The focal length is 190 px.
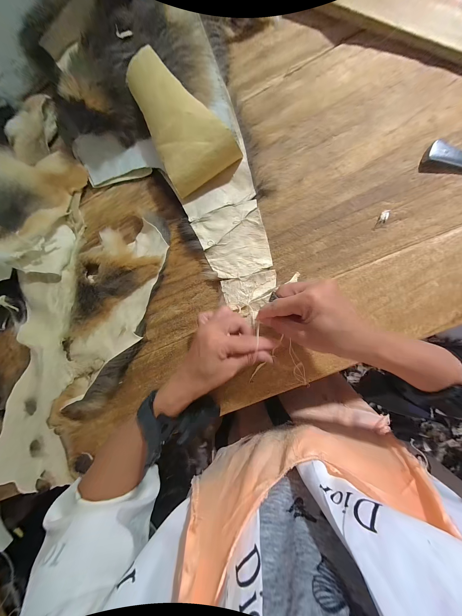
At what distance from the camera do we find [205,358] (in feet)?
0.680

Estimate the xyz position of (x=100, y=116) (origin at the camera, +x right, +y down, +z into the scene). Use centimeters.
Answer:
(-20.4, -29.8, 30.3)

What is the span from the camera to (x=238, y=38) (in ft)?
0.990

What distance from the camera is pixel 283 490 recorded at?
0.665 feet

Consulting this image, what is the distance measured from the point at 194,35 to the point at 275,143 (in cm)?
18.7

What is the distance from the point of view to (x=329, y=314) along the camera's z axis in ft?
0.556

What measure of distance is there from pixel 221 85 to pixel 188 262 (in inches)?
10.67

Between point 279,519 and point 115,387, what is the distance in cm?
27.1

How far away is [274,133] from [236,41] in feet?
0.538

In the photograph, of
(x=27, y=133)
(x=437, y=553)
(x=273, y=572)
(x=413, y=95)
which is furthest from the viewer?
(x=27, y=133)

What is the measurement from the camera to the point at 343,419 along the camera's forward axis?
33.5 centimetres

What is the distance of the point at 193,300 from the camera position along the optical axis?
12.11 inches

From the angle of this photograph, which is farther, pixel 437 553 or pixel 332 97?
pixel 332 97

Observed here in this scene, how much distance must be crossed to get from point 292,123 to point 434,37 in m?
0.185

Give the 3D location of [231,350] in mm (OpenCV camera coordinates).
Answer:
(1, 46, 214)

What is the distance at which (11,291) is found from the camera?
336mm

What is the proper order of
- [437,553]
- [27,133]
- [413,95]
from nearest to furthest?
1. [437,553]
2. [413,95]
3. [27,133]

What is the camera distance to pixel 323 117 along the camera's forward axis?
0.280 meters

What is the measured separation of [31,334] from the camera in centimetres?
33.2

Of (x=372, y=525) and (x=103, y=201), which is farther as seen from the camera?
(x=103, y=201)

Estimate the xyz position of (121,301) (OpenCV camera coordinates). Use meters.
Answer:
(-0.176, -0.010, 0.312)

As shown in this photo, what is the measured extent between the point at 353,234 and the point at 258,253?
13.1 centimetres

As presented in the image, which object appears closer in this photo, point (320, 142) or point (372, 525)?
point (372, 525)
